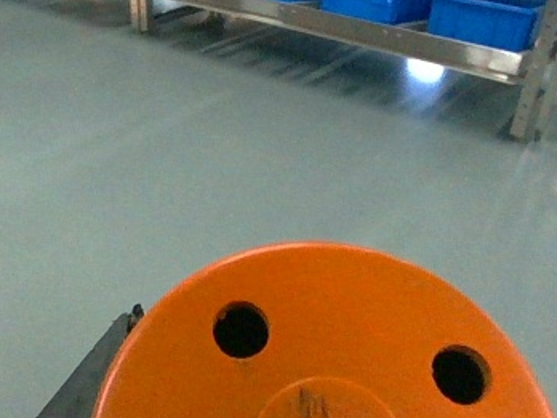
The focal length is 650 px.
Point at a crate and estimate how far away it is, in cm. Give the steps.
Pixel: (495, 16)
Opposite edges: (432, 5), (537, 23)
Apparent size = √((537 − 432)² + (23 − 5)²) = 107 px
Actual size ≈ 35.4 cm
Distance from the camera = focal length × actual size / apparent size = 650 × 35.4 / 107 = 215.0 cm
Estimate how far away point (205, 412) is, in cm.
6.6
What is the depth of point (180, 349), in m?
0.066
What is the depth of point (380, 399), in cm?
6.5
